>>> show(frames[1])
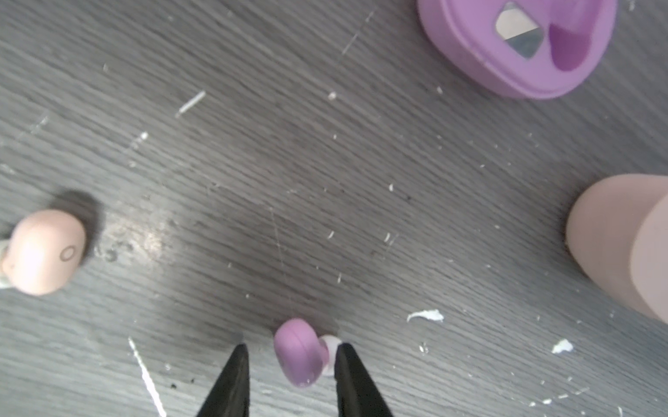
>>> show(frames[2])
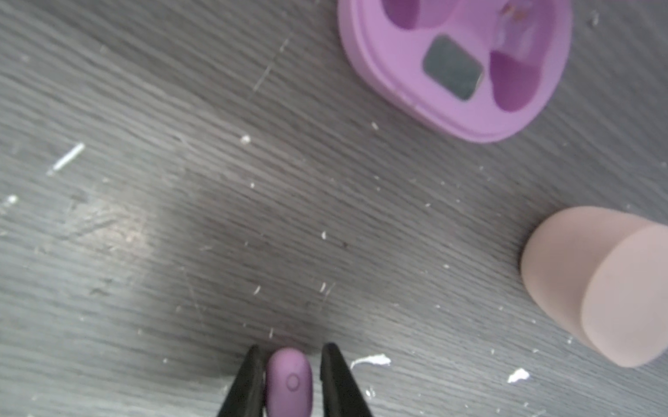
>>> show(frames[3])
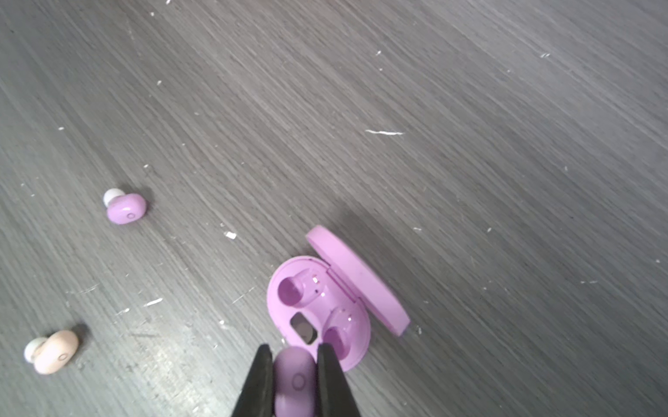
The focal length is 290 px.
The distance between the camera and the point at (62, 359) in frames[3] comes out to 14.6cm.
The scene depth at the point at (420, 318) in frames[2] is 11.5cm.
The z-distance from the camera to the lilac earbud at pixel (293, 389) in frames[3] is 7.4cm.
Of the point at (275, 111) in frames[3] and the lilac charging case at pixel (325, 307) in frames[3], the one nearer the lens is the lilac charging case at pixel (325, 307) in frames[3].
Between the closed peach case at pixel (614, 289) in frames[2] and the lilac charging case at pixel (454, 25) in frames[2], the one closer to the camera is the lilac charging case.
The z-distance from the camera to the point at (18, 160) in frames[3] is 17.0cm.
